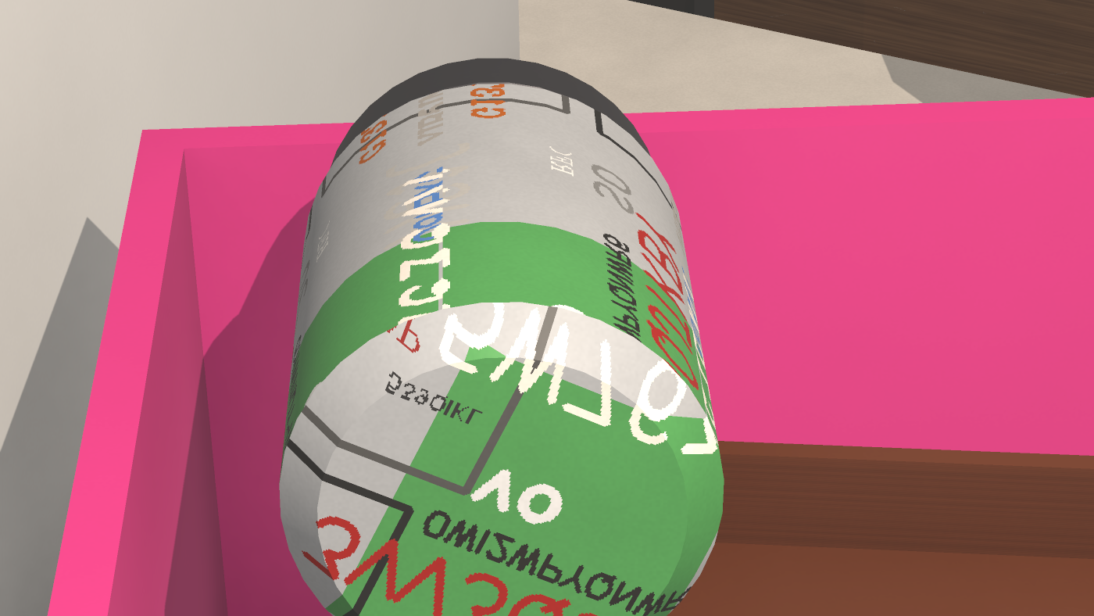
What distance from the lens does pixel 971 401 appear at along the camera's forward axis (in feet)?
1.847

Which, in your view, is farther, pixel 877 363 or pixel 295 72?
pixel 295 72

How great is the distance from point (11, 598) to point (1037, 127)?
0.751ft

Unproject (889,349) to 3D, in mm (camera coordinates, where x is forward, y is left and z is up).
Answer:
(556, -69, -8)

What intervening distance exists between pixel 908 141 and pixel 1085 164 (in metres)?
0.036

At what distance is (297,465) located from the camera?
1.357ft

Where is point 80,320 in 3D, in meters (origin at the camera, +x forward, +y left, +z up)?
(0.574, 0.098, -0.003)

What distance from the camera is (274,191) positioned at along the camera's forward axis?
1.746 feet

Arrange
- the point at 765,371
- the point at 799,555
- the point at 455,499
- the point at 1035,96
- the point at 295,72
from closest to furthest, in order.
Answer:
the point at 455,499
the point at 799,555
the point at 765,371
the point at 295,72
the point at 1035,96

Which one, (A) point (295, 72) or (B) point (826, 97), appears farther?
(B) point (826, 97)

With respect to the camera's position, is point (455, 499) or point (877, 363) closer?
point (455, 499)

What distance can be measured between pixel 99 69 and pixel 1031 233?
192 millimetres

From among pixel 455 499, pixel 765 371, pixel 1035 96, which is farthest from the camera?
pixel 1035 96

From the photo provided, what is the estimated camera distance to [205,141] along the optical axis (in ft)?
1.737

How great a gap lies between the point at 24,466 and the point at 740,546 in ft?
0.506

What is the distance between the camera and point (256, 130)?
0.533 metres

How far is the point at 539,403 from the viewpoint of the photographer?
0.406 metres

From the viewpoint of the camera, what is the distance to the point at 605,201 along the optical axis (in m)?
0.446

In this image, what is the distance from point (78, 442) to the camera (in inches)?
22.94

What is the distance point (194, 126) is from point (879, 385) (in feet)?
0.541

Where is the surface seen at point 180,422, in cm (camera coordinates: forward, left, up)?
(50.3, 6.7, -2.1)

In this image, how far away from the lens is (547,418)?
1.335ft
